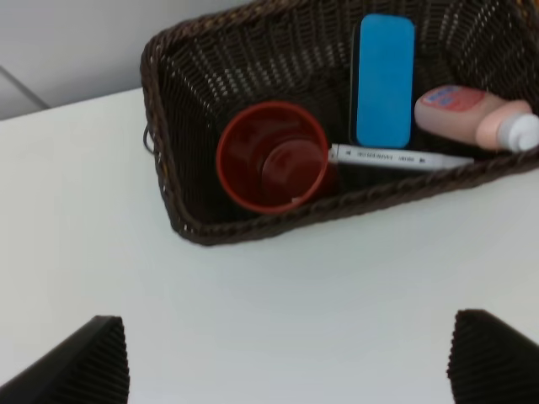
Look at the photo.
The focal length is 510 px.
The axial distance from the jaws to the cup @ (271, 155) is 32 centimeters.
